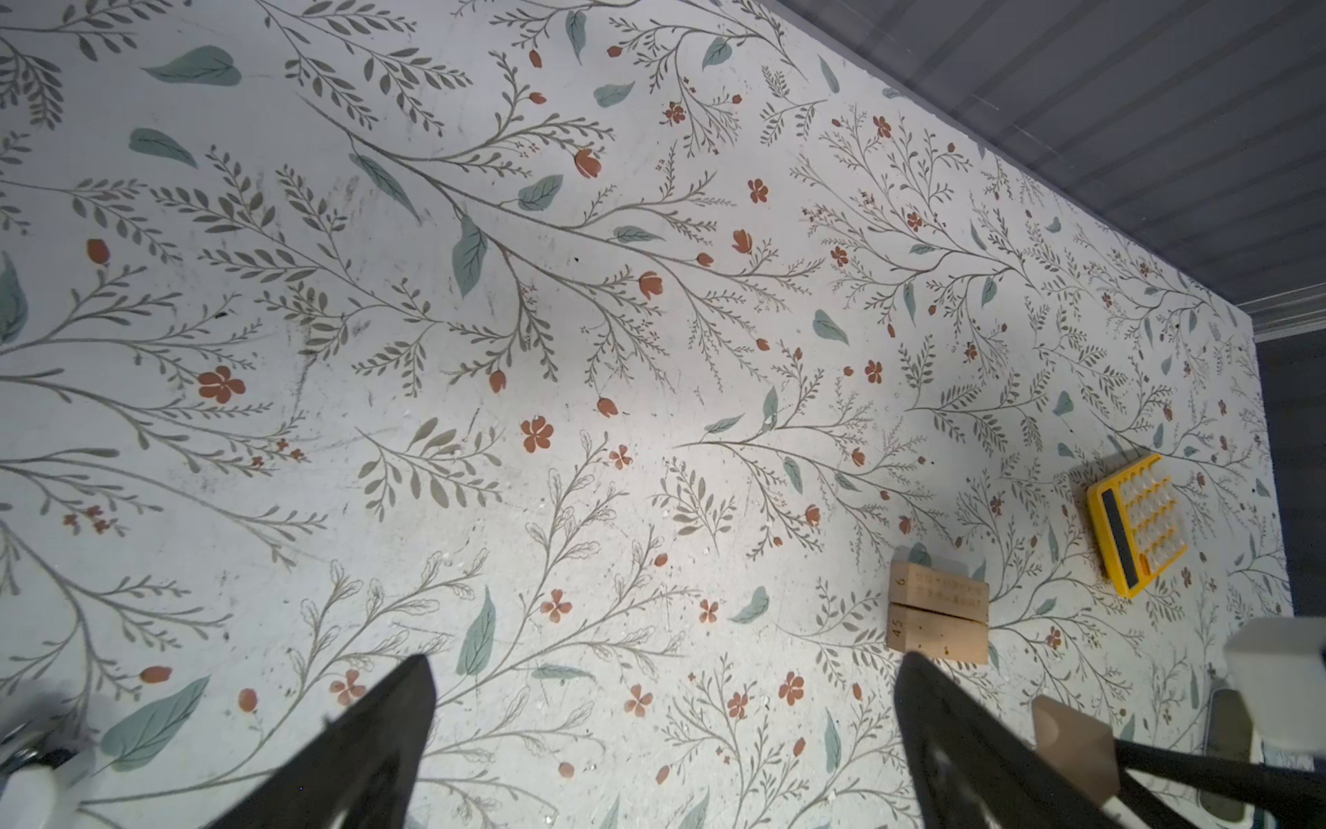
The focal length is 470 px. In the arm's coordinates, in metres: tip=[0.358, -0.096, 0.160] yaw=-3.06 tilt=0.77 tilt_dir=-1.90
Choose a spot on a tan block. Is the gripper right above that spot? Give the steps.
Tan block: pixel (923, 588)
Going straight down, the gripper lands at: (549, 593)
Error right in the picture ≈ 0.233 m
Error up in the picture ≈ -0.008 m
Picture right, in the arm's axes = (cos(yaw), sin(yaw)) = (cos(-3.06), sin(-3.06)) = (-0.997, -0.082)
Picture up, in the arm's axes = (-sin(yaw), cos(yaw)) = (0.082, -0.997)
Move = error right * picture right + error up * picture up = 0.233 * (-0.997, -0.082) + (-0.008) * (0.082, -0.997) = (-0.233, -0.011) m
Goal = tip + move = (0.358, -0.096) + (-0.233, -0.011) = (0.125, -0.107) m
Length of the move = sqrt((-0.233)^2 + (-0.011)^2) = 0.233 m
Lined up (within 0.02 m)? 0.233 >= 0.02, so no
